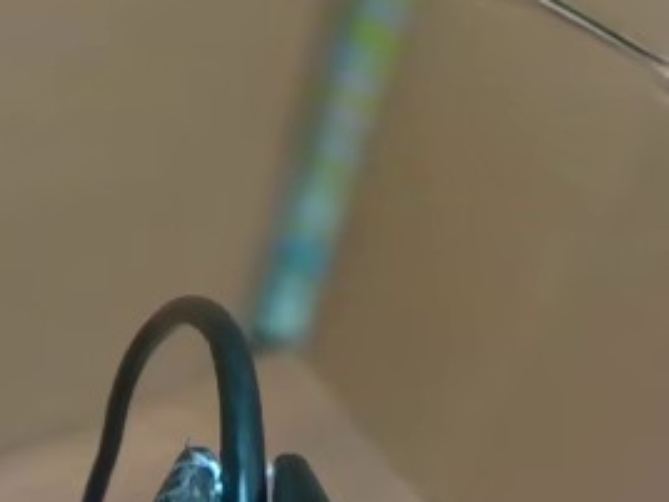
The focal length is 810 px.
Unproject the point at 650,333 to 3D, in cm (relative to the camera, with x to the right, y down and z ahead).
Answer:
(20.6, 5.3, 55.6)

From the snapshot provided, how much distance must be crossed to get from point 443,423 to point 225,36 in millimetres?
393

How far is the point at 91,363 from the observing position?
0.664m

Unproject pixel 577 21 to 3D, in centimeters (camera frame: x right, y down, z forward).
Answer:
(15.7, -15.0, 53.2)

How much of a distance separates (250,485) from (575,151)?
51.6 cm

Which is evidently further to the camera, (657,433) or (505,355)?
(505,355)

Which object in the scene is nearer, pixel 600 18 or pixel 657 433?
pixel 600 18

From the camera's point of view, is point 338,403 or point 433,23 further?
point 338,403

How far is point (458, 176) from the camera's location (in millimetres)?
648

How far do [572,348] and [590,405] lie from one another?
1.69 inches

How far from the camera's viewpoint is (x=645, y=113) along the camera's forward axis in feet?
1.696

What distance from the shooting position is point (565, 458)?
2.096ft

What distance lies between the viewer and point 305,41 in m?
0.594

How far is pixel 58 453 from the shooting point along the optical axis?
0.688m

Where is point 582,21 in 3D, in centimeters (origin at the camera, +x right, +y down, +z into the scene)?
(16.0, -15.0, 53.1)

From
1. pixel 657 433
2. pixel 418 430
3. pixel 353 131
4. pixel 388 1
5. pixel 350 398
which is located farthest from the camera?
pixel 350 398

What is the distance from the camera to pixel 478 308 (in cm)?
66.9

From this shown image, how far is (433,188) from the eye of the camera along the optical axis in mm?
673

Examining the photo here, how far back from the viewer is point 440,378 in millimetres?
724

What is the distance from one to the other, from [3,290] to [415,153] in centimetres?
34.1

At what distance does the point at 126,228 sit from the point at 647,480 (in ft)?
1.345

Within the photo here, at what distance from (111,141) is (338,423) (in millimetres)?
377

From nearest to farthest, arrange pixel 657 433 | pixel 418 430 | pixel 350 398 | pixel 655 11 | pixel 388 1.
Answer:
pixel 655 11
pixel 657 433
pixel 388 1
pixel 418 430
pixel 350 398
